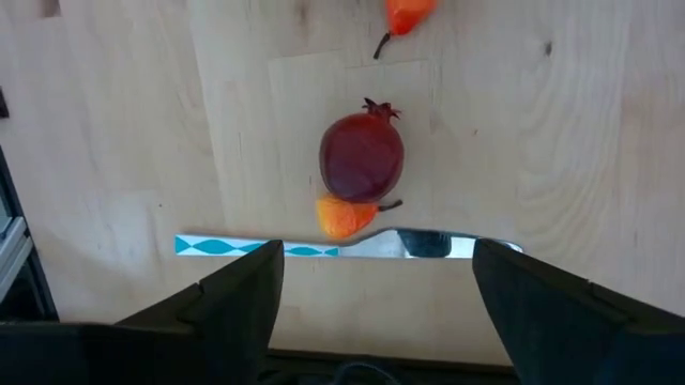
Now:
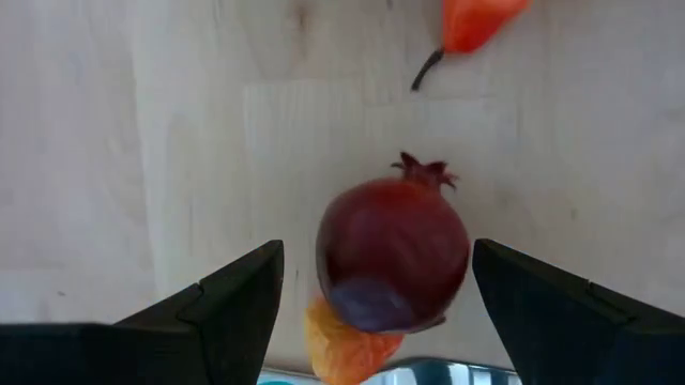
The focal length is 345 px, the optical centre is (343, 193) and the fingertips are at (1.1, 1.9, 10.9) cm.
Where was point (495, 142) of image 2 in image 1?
[424, 89]
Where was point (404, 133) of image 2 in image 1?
[370, 85]
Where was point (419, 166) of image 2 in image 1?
[376, 106]
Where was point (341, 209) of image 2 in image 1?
[333, 131]
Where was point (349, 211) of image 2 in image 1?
[334, 131]
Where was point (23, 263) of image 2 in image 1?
[132, 187]
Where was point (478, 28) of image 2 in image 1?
[407, 21]
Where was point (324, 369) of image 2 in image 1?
[328, 226]
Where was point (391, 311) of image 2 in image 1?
[359, 185]
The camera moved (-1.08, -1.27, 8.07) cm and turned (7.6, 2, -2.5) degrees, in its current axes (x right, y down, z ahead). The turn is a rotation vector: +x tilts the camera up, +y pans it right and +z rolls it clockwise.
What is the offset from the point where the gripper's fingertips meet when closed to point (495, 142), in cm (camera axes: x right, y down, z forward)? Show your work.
Same point in image 1: (424, 89)
Lens distortion: small
Without the rotation = (424, 89) rotated by (-7.6, -2, 2.5) degrees = (413, 141)
Parallax in x = 413 - 495 = -82 px
Pixels from centre = 413 - 343 = 70 px
Depth = (focal length × move right - pixels from centre × move ahead) / parallax = (345 × (-1.08) - 70 × 8.07) / (-82) = (-372.6 - 564.9) / (-82) = -937.5 / (-82) = 11.4 cm
Right of the camera = (x - centre x) × depth / focal length = (495 - 343) × 11.4 / 345 = 5.0 cm
Down from the camera = (y - centre y) × depth / focal length = (142 - 193) × 11.4 / 345 = -1.7 cm
Offset = (right, down, depth) - fingertips = (5.0, -1.7, 11.4) - (1.1, 1.9, 10.9) = (3.9, -3.6, 0.5) cm
Between the fingers? no
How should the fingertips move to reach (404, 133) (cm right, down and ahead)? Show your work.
Same point in image 1: (370, 85)
Lens distortion: small
Without the rotation = (370, 85) rotated by (-7.6, -2, 2.5) degrees = (361, 135)
Parallax in x = 361 - 404 = -43 px
Pixels from centre = 361 - 343 = 18 px
Depth = (focal length × move right - pixels from centre × move ahead) / parallax = (345 × (-1.08) - 18 × 8.07) / (-43) = (-372.6 - 145.26) / (-43) = -517.86 / (-43) = 12.0 cm
Right of the camera = (x - centre x) × depth / focal length = (404 - 343) × 12.0 / 345 = 2.1 cm
Down from the camera = (y - centre y) × depth / focal length = (133 - 193) × 12.0 / 345 = -2.1 cm
Offset = (right, down, depth) - fingertips = (2.1, -2.1, 12.0) - (1.1, 1.9, 10.9) = (1.0, -4.0, 1.1) cm
Between the fingers? no
